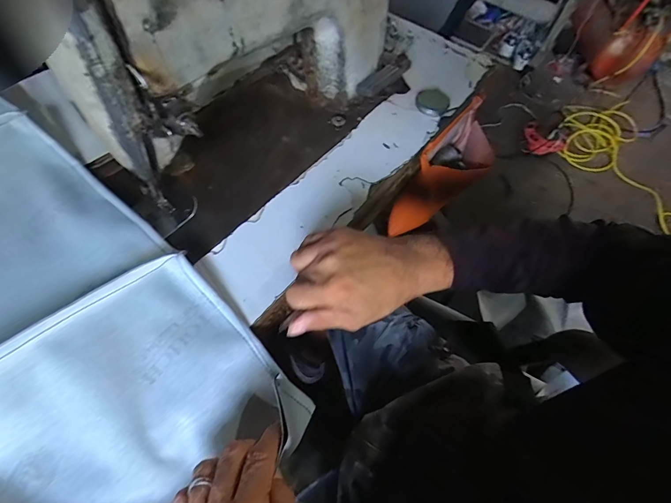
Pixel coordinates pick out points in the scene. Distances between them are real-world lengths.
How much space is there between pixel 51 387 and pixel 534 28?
2.786m

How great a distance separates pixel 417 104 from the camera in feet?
1.834

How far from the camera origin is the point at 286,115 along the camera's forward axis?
53.3cm

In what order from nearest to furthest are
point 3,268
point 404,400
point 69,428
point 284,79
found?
point 69,428
point 3,268
point 404,400
point 284,79

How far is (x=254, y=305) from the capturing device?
367 millimetres

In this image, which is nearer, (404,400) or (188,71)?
(188,71)

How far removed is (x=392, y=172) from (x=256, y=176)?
0.186m

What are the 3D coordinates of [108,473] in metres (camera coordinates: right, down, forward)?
(-0.179, 0.175, 0.278)

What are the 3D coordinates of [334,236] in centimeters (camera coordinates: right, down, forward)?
(-0.1, -1.4, 33.1)

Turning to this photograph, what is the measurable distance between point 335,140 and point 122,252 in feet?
1.014

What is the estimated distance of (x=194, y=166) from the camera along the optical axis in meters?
0.464

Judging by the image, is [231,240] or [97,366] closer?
[97,366]

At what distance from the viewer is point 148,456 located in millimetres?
289

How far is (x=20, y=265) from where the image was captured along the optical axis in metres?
0.367

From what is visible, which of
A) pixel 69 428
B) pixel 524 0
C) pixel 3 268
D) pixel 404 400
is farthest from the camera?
pixel 524 0

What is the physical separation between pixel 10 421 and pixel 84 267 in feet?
0.482

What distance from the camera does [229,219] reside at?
0.425m

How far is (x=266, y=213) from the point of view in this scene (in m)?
0.430

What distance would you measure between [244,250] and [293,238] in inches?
2.27

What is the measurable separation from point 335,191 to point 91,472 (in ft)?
1.206

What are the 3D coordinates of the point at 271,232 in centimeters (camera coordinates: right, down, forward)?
(-7.6, -2.2, 41.6)

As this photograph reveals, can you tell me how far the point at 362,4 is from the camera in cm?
44.2

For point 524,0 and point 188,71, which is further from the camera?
point 524,0
